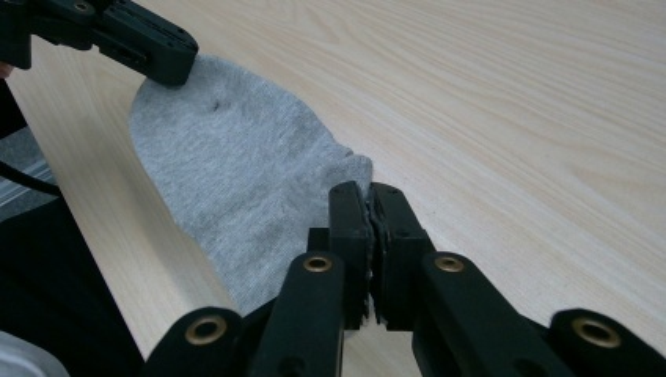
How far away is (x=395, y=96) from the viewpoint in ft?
0.822

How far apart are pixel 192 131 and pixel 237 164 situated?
34 millimetres

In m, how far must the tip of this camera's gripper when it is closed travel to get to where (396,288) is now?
0.040

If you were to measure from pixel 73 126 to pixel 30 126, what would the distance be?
0.041 metres

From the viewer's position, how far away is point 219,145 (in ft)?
0.568

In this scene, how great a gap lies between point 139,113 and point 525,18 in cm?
30.4

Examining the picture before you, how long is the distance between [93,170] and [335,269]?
24.7 cm

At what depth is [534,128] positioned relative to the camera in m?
0.222

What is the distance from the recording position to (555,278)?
6.69 inches

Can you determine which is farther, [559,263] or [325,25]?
[325,25]

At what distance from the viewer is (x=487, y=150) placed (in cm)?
21.7

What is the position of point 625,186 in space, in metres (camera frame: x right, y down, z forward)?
(0.168, -0.002, 0.193)

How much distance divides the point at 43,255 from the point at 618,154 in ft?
1.430

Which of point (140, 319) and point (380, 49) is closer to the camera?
point (140, 319)

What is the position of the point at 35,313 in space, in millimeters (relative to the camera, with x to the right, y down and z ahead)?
(-230, 96, 263)

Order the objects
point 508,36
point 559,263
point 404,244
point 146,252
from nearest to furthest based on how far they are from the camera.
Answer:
point 404,244
point 559,263
point 146,252
point 508,36

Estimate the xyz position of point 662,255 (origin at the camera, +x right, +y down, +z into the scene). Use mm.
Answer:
(166, 33, 170)

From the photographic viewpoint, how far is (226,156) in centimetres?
17.0

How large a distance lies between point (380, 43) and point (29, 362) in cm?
33.6

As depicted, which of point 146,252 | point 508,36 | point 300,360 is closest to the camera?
point 300,360

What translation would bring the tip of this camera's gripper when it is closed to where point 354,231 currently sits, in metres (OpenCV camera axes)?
(-0.004, 0.001, -0.036)

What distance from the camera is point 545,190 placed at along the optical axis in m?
0.196

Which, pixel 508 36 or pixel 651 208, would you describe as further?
pixel 508 36

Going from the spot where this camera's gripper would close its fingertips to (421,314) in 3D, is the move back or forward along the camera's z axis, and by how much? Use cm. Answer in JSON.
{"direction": "back", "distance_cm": 4.1}

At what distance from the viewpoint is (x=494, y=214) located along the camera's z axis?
192 millimetres

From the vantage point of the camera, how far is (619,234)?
178 mm

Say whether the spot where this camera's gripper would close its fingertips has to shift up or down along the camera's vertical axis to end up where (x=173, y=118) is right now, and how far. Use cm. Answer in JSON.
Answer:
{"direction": "up", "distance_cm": 4.6}
